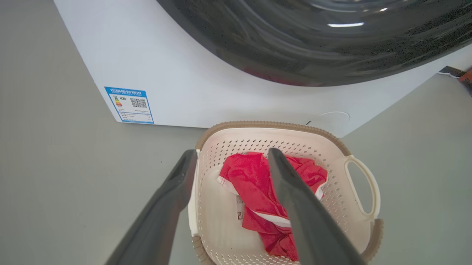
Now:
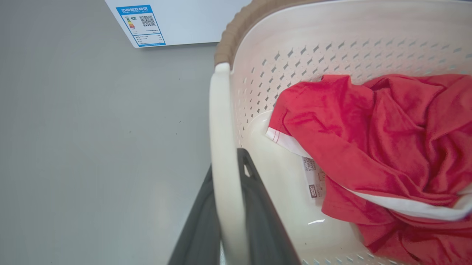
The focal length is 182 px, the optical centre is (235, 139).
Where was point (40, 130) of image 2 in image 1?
[66, 169]
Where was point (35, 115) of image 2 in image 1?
[63, 158]
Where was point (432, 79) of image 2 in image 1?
[300, 160]
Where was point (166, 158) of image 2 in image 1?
[151, 195]
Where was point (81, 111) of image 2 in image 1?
[99, 159]
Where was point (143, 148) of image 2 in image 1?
[137, 187]
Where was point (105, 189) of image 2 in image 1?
[106, 212]
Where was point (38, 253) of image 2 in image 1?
[47, 255]
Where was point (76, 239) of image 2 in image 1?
[79, 245]
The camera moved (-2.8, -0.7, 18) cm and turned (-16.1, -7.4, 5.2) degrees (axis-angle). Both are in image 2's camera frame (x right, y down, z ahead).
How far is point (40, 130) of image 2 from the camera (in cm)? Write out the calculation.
In image 1: (66, 169)
Lens distortion: too large to triangulate
Depth by eye: about 25.3 cm
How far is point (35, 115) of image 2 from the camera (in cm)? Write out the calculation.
In image 1: (63, 158)
Lens distortion: too large to triangulate
Depth by eye: about 26.1 cm
